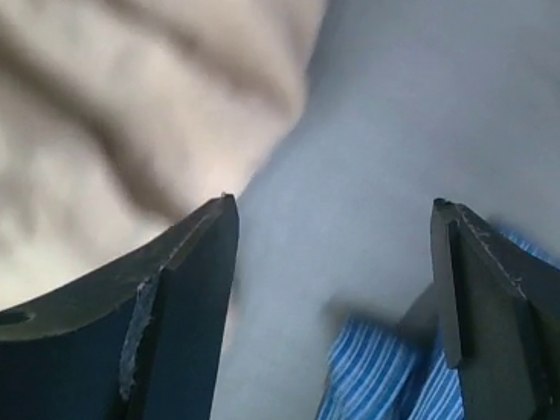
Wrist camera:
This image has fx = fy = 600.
remaining end effector advance to the tan t-shirt at pixel <55, 9> (centimetres):
8.9
the tan t-shirt at pixel <55, 9> left/right of gripper:
left
